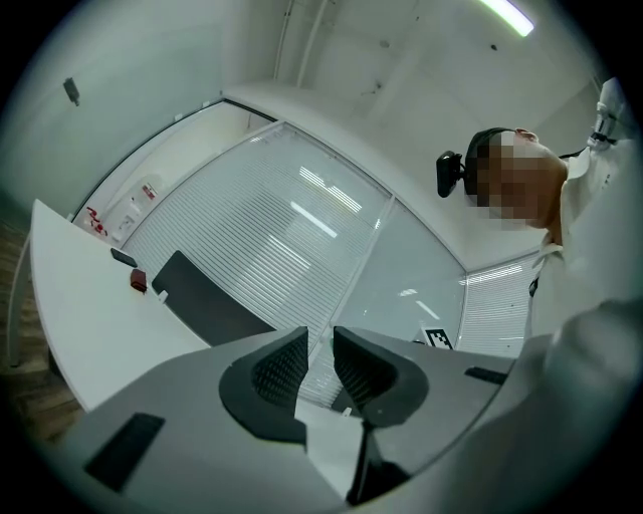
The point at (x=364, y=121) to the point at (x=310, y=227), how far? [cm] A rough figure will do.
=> Best guess: 175cm.
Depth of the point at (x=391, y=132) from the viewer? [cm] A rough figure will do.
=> I'd say 149cm.
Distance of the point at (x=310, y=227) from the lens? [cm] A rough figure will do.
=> 92cm, roughly.
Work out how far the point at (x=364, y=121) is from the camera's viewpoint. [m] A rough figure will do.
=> Estimated at 1.53m.
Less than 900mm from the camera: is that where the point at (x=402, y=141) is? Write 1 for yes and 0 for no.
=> 0
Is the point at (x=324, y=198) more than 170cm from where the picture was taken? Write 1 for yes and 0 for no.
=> 0
